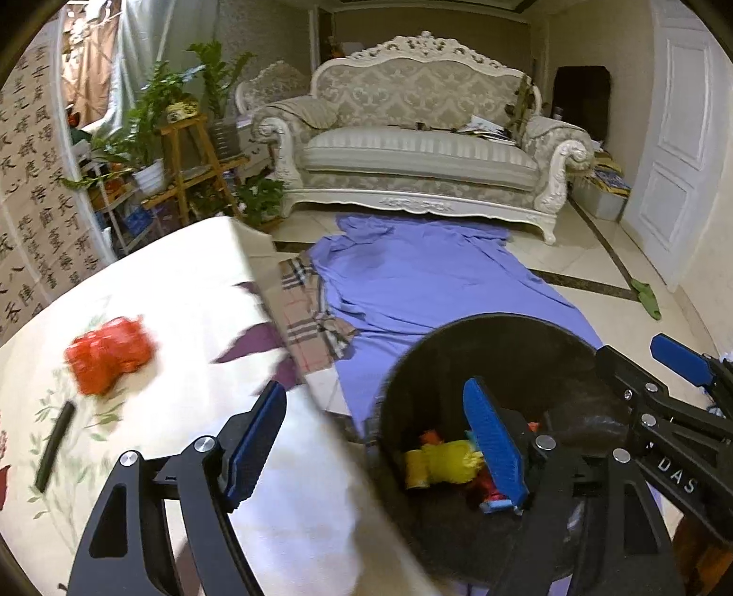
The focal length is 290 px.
how far away is the purple sheet at (432, 281) from the camera in this shot
1) 187 centimeters 2) 118 centimeters
2
How far is the black trash bin at (513, 343) from where the picture was taken?
1) 29 centimeters 2) 54 centimeters
1
What is the distance between the camera and the white sofa at (418, 153)?
1) 129 centimeters 2) 48 centimeters 3) 78 centimeters 4) 212 centimeters
1
Is the small yellow-labelled bottle at (415, 468) more than 10 centimeters from where the picture was taken?
1) No 2) Yes
2
